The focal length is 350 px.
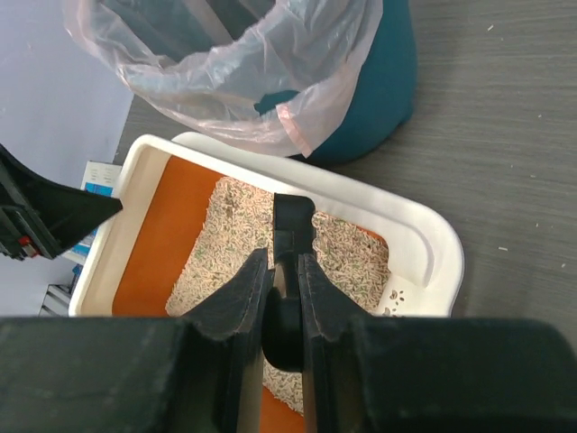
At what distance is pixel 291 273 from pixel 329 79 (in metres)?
0.137

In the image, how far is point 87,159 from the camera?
0.722 metres

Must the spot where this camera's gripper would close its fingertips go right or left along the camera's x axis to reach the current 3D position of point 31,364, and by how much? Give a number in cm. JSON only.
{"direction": "left", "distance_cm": 2.0}

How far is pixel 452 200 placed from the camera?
1.259 ft

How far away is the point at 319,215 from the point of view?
44.4 centimetres

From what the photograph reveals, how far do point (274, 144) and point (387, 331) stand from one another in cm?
22.9

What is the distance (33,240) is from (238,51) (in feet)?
0.793

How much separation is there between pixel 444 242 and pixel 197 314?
244 millimetres

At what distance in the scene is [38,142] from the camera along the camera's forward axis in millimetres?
643

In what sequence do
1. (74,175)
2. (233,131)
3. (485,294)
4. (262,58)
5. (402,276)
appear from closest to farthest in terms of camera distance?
1. (262,58)
2. (233,131)
3. (402,276)
4. (485,294)
5. (74,175)

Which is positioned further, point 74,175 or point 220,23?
point 74,175

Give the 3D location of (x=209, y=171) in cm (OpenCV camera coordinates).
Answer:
(-11.2, -6.1, 49.1)

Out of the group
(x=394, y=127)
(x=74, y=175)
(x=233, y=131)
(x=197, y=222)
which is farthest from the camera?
(x=74, y=175)

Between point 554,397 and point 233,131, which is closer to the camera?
point 554,397

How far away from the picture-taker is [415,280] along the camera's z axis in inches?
11.09

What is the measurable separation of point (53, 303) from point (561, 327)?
823 mm

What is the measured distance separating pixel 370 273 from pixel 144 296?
31.1 cm

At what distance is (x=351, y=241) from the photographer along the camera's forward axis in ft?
1.369

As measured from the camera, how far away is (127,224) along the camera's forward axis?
0.426 m

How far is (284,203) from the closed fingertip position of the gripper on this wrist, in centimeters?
5.4

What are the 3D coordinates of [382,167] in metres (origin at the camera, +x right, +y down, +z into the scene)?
(0.112, -0.059, 0.427)

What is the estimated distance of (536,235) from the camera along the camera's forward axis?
342 millimetres

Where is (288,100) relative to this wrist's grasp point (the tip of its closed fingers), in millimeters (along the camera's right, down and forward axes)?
(2, -93, 79)

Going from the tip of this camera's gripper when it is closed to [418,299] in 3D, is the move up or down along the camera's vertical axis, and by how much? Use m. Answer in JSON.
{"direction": "down", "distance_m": 0.048}

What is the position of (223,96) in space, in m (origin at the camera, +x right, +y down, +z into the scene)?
(-0.040, -0.071, 0.209)

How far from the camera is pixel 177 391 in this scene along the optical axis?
3.9cm

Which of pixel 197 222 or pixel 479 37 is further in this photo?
pixel 197 222
